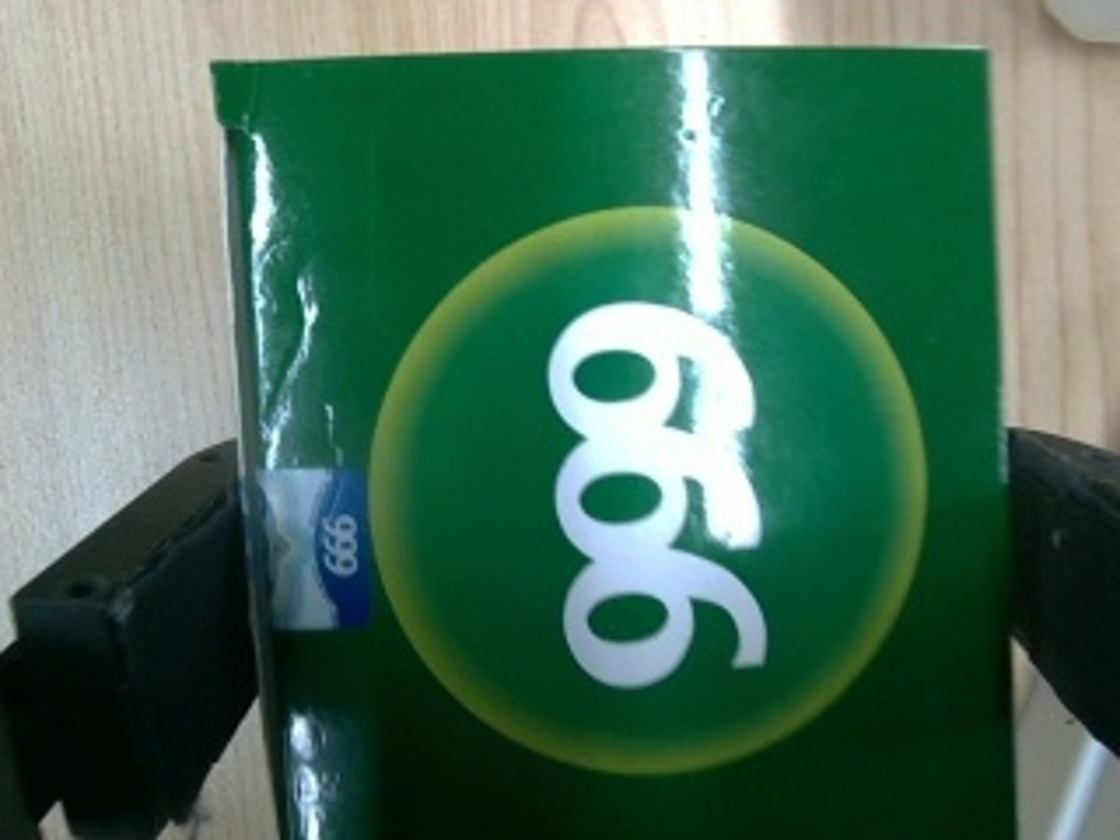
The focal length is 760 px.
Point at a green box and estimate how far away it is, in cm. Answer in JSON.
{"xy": [621, 278], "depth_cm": 7.4}
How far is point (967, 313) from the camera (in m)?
0.078
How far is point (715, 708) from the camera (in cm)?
7.4
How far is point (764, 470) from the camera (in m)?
0.069
